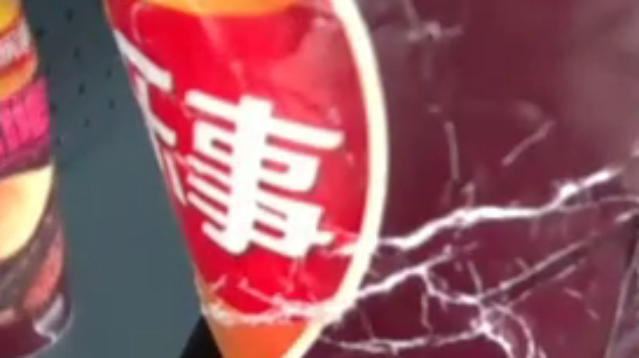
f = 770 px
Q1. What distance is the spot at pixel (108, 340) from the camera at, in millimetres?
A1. About 386mm.

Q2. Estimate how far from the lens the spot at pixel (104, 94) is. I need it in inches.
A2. Estimated at 19.7in.

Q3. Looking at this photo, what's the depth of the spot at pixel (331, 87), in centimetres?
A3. The depth is 4.4cm.

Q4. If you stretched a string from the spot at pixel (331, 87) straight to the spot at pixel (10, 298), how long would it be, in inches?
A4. Just about 13.3in.

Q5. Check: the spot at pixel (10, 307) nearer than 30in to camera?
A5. Yes.

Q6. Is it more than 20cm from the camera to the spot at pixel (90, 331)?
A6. Yes.

